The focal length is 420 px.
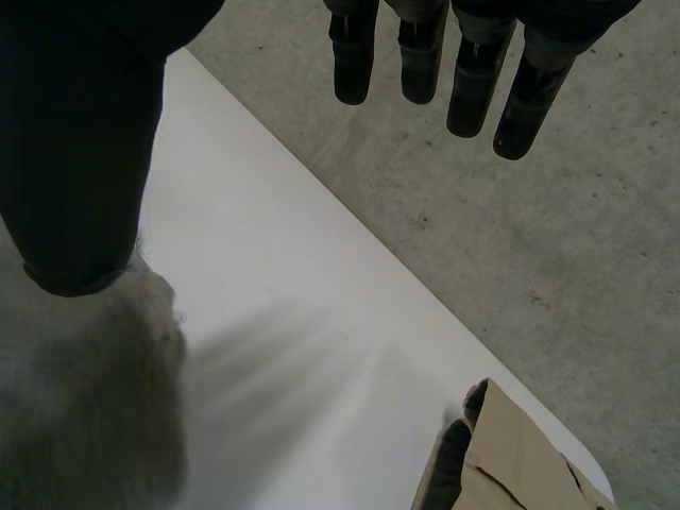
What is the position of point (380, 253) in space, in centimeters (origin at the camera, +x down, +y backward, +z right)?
(0.3, -65.5, 6.9)

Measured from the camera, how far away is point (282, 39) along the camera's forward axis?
0.723 metres

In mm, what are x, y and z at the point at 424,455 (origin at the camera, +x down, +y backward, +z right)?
(170, -347, 73)

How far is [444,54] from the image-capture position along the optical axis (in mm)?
617

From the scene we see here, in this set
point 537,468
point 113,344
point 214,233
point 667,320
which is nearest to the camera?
point 113,344

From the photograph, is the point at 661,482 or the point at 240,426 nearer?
the point at 240,426

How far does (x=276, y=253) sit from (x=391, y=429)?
8.02 inches

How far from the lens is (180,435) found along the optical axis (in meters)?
0.228

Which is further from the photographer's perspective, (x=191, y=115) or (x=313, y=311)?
(x=191, y=115)

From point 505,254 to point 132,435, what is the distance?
551 mm

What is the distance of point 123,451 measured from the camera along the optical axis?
0.668 feet

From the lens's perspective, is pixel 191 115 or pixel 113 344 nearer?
pixel 113 344

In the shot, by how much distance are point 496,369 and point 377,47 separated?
524mm

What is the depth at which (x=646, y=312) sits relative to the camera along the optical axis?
55.9cm

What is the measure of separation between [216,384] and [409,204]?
0.478 metres

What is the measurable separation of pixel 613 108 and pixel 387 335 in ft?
1.378

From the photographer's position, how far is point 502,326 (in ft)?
2.099

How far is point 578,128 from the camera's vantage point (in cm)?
56.0

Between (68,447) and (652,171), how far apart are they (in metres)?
0.660

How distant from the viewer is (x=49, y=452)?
184 mm

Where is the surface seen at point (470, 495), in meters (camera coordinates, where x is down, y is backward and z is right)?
(0.145, -0.246, 0.079)

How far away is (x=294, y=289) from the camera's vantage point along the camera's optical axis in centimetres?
40.9

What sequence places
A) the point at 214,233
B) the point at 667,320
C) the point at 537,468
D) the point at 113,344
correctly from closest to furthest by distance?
1. the point at 113,344
2. the point at 537,468
3. the point at 214,233
4. the point at 667,320
